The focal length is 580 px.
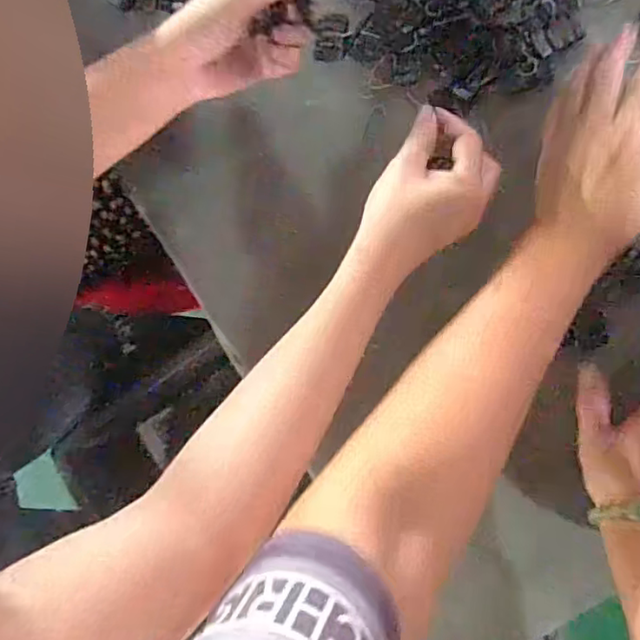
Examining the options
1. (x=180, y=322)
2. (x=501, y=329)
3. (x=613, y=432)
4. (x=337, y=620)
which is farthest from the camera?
(x=180, y=322)

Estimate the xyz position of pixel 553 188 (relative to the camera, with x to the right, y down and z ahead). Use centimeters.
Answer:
(15.5, -8.8, 36.2)

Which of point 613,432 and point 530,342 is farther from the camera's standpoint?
point 613,432

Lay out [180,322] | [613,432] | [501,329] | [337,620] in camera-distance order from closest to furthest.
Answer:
[337,620]
[501,329]
[613,432]
[180,322]

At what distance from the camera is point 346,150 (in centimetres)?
46.7

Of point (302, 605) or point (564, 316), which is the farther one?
point (564, 316)

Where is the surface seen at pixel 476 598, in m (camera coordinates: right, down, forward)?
(0.122, 0.211, 0.455)

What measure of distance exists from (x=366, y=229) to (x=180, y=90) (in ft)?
0.58

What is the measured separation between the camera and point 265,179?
0.48 meters

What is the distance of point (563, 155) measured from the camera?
36.1cm

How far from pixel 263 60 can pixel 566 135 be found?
0.23 meters

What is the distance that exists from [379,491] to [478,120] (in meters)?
0.29

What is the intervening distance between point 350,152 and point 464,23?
0.441 feet

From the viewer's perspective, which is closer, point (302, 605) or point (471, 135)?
point (302, 605)

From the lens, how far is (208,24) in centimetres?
38.5

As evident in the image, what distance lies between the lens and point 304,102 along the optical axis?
0.46 meters

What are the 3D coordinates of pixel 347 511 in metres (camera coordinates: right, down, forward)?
(0.015, 0.088, 0.280)

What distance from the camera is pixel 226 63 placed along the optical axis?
0.41 metres

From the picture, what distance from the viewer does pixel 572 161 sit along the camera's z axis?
0.35m

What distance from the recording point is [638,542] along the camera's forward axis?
362 millimetres

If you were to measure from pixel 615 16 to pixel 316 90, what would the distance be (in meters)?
0.24

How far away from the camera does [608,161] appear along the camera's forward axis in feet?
1.09

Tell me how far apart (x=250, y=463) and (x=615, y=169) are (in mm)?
280
